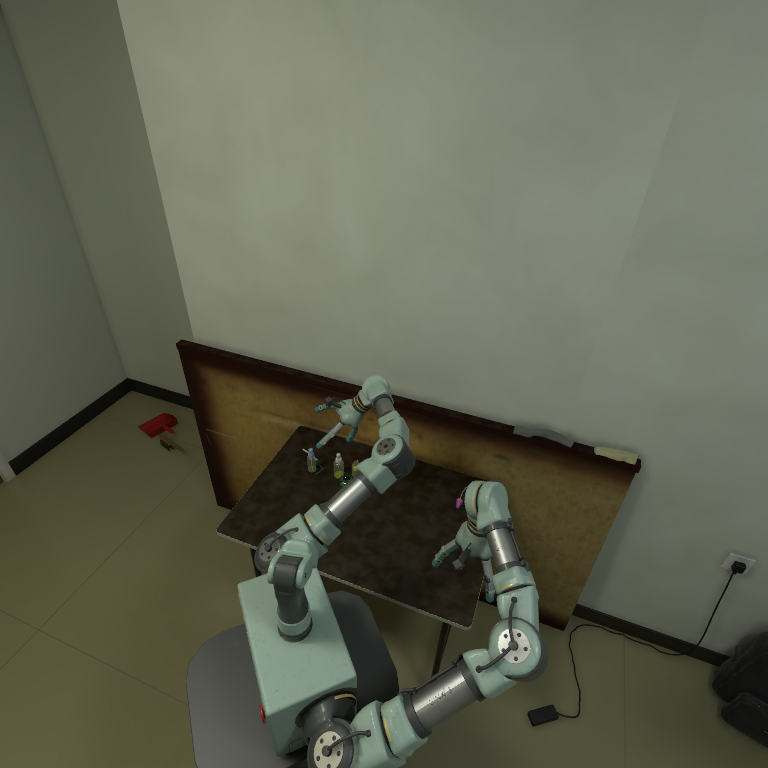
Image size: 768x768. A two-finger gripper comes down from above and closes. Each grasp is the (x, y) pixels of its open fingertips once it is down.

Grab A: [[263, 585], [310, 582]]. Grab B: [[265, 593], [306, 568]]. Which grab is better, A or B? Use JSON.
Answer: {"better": "A", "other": "finger_hits_object"}

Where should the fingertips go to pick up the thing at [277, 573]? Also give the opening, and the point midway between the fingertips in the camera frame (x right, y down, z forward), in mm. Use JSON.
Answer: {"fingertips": [[262, 577], [312, 583]], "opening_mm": 90, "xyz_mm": [-171, 346, 870]}

